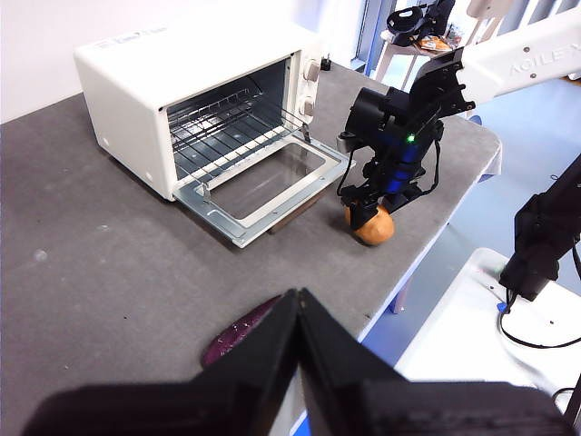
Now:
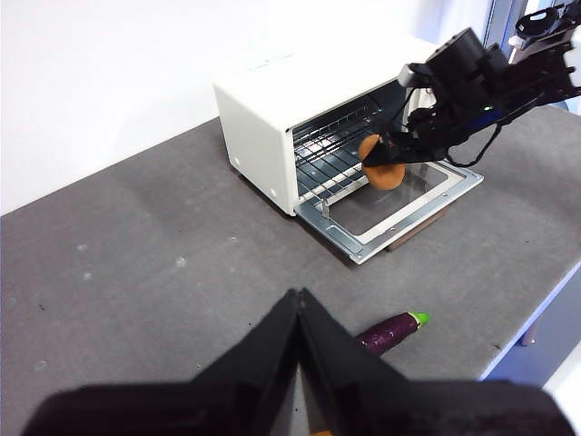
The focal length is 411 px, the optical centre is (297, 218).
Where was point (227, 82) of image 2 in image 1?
[90, 53]
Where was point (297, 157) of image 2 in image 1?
[175, 139]
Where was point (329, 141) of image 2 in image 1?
[209, 123]
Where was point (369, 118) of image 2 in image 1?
[251, 101]
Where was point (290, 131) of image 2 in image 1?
[163, 109]
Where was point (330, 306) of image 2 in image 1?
[213, 292]
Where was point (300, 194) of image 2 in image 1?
[179, 178]
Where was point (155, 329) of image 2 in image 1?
[11, 332]
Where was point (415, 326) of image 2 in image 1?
hidden
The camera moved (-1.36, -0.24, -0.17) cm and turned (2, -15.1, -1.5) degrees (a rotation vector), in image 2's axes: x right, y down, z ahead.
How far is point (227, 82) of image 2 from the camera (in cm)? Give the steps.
Match in image 1: (90, 53)
Lens distortion: small
Corrected for the turn = (90, 53) rotated by (-2, 15.1, 1.5) degrees = (218, 79)
Shift in x = 218 − 227 = -9 px, too small to triangulate
Depth ≈ 66.2 cm
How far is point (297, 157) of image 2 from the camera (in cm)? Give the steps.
Match in image 1: (175, 139)
Lens distortion: small
Corrected for the turn = (175, 139) rotated by (-2, 15.1, 1.5) degrees = (289, 155)
Shift in x = 289 − 297 = -8 px, too small to triangulate
Depth ≈ 79.3 cm
